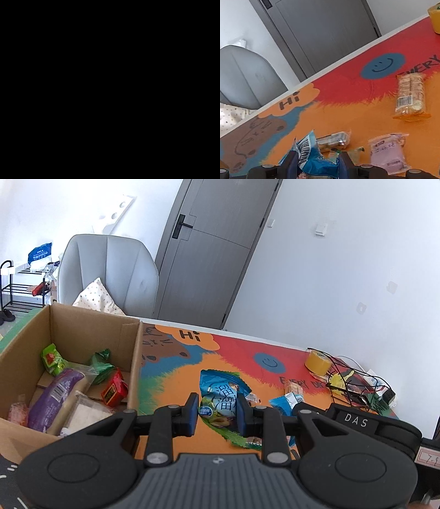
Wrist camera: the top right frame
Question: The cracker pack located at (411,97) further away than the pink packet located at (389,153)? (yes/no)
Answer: yes

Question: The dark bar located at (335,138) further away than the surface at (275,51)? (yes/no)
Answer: no

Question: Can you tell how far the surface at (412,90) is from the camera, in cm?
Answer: 30 centimetres

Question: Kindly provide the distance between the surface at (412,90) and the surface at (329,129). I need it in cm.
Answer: 14 centimetres

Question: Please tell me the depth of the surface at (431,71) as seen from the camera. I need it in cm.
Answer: 35 centimetres

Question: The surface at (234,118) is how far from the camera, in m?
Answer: 0.86 metres

